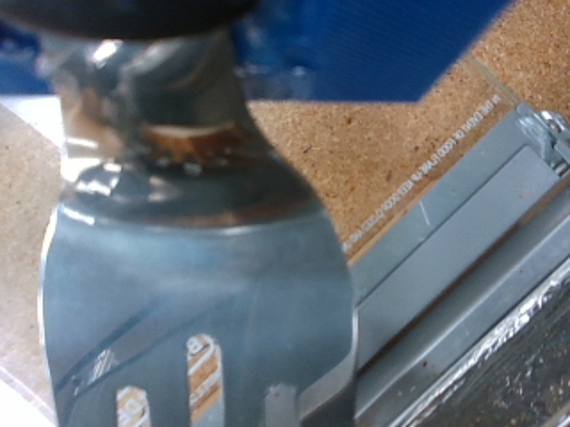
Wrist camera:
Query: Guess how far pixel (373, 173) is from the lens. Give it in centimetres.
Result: 21.9 cm from the camera.
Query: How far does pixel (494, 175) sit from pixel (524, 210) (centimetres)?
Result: Looks like 1.3 cm.
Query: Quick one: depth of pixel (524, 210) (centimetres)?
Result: The camera is 15.0 cm from pixel (524, 210).
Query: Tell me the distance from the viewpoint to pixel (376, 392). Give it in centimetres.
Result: Its depth is about 15.0 cm.
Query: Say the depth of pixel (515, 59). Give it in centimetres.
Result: The depth is 21.3 cm.
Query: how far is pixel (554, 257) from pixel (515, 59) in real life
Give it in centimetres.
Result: roughly 10.3 cm
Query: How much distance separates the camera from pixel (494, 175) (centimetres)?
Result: I'd estimate 15.1 cm.
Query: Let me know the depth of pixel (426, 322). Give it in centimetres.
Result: Roughly 15.2 cm.
